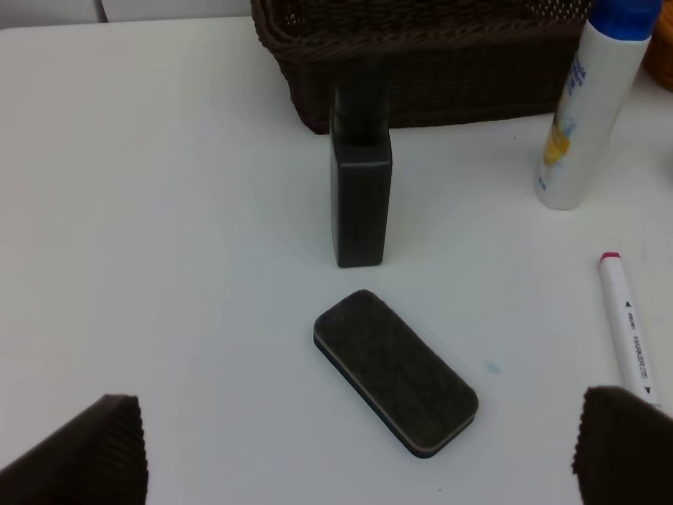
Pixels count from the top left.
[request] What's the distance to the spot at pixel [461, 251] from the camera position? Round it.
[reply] It's roughly 47 centimetres from the lens.
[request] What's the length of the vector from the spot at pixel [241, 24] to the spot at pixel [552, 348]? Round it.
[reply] The distance is about 43 centimetres.
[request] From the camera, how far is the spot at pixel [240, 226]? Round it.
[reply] The spot at pixel [240, 226] sits about 48 centimetres away.
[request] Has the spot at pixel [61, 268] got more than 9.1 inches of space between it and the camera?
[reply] yes
